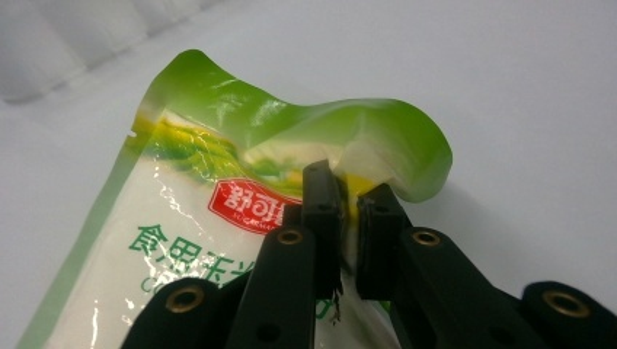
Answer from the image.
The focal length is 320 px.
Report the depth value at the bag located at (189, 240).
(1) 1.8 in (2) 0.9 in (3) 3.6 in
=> 3
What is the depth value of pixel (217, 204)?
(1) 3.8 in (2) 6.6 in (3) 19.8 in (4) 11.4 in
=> 1
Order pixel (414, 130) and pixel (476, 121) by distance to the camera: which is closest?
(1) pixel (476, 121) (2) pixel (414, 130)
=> 2
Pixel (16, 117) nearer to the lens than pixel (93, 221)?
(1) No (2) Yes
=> 1
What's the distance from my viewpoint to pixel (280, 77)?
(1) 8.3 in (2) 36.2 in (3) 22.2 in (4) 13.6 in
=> 1
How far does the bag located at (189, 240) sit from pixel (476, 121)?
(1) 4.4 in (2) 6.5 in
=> 2
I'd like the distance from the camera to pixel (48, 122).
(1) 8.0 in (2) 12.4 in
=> 1
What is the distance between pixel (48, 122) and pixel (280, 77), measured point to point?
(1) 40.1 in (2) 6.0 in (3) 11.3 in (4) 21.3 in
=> 2
